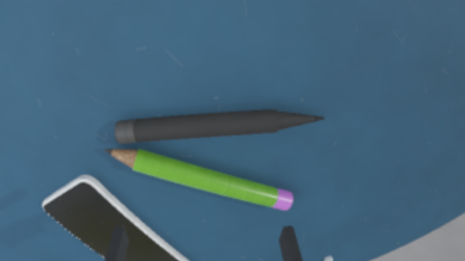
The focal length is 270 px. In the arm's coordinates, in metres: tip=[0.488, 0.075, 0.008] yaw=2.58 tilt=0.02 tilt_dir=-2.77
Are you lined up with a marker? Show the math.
Marker: at (209, 124)
Spot straight below the gripper: (202, 137)
Offset right in the image: about 0.004 m
Offset up in the image: about 0.011 m
Image right, in the arm's axes = (cos(yaw), sin(yaw)) = (cos(2.58), sin(2.58)) = (-0.846, 0.533)
Image up, in the arm's axes = (-sin(yaw), cos(yaw)) = (-0.533, -0.846)
Move = offset right * image right + offset up * image up = 0.004 * (-0.846, 0.533) + 0.011 * (-0.533, -0.846) = (-0.009, -0.007) m
Goal = tip + move = (0.488, 0.075) + (-0.009, -0.007) = (0.479, 0.068) m
Distance to move = sqrt((-0.009)^2 + (-0.007)^2) = 0.011 m
Lined up (within 0.02 m)? 0.011 < 0.02, so yes
